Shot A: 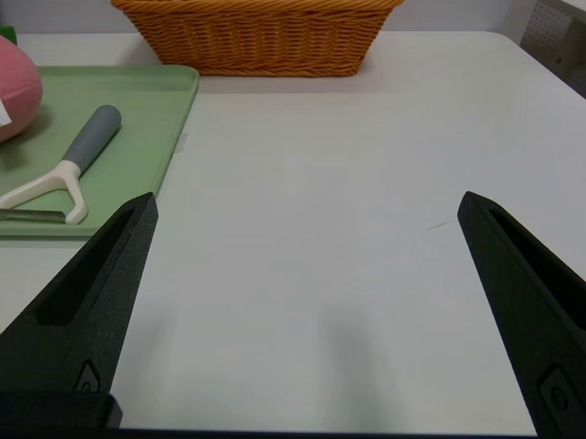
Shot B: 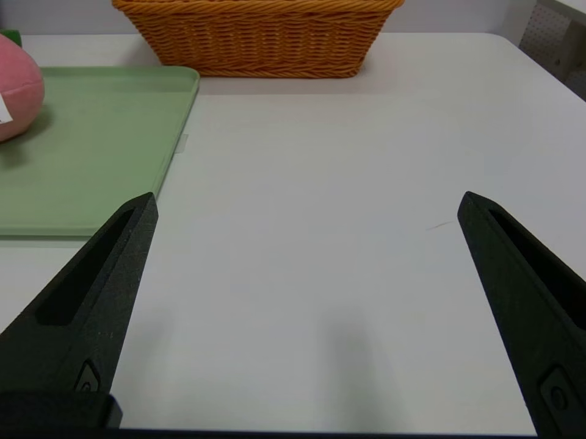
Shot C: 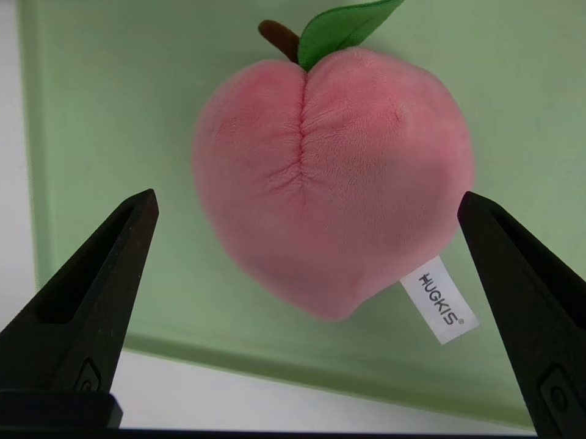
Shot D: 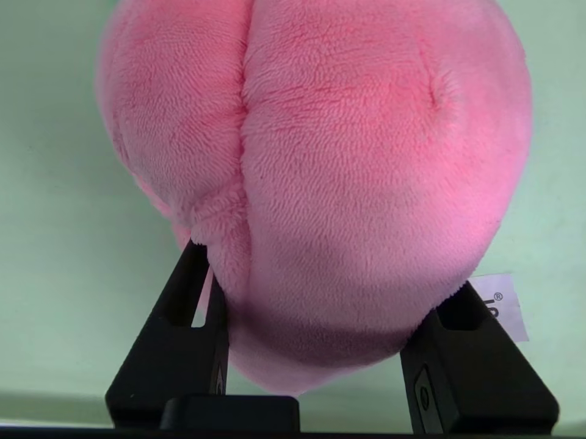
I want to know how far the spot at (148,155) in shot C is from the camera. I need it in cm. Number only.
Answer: 25.0
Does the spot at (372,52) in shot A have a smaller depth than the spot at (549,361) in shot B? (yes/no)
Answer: no
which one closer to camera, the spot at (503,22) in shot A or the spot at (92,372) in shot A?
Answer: spot at (92,372) in shot A
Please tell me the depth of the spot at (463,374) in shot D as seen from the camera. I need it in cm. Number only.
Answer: 7.7
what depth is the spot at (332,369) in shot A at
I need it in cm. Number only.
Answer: 19.4
